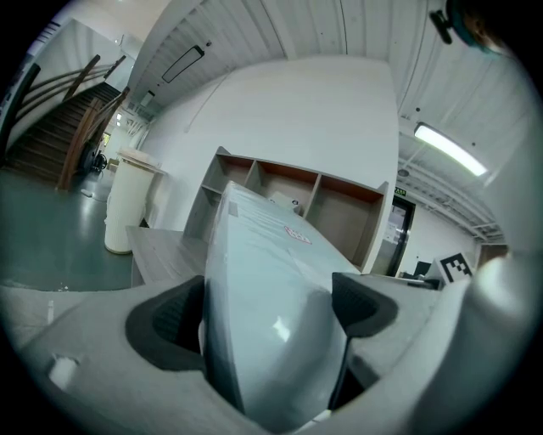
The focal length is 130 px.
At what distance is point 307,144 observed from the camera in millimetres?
630

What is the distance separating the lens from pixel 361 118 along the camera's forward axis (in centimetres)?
53.8

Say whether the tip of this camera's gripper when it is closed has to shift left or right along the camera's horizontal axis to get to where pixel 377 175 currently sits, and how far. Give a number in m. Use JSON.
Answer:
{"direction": "right", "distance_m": 0.484}

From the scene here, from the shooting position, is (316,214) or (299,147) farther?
(299,147)

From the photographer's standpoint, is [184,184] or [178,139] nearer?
[184,184]

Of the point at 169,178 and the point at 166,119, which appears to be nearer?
the point at 169,178

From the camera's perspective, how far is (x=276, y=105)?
2.497ft

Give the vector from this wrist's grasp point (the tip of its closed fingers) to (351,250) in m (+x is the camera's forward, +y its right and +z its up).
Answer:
(0.378, 0.335, -0.097)

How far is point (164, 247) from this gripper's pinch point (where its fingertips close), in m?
0.62

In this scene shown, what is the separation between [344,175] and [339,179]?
155 millimetres

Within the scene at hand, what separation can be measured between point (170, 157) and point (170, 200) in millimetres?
618

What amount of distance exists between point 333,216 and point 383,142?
0.49 metres

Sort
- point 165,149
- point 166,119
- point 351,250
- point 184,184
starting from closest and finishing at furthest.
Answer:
1. point 351,250
2. point 184,184
3. point 165,149
4. point 166,119

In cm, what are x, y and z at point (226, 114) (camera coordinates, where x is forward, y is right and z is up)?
(95.0, -40.3, 91.3)

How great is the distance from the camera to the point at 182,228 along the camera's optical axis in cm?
89.4

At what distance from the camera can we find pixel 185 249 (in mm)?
564

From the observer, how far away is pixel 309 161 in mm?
614

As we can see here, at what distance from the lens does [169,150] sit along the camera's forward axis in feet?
4.20

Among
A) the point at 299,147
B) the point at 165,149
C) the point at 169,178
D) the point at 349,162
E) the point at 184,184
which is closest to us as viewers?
the point at 349,162

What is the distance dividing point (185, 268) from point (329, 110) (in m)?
1.10

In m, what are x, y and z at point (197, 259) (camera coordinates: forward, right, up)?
(0.535, -0.348, -0.208)

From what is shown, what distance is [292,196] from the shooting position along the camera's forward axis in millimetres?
622

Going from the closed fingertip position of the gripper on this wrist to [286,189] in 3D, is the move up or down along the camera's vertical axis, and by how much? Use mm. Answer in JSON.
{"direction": "up", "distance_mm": 186}

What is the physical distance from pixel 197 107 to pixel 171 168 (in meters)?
0.94

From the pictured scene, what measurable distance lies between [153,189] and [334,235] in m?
1.97

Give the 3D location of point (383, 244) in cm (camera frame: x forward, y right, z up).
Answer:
(80.7, 87.3, -22.8)

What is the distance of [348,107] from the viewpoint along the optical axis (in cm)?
57.2
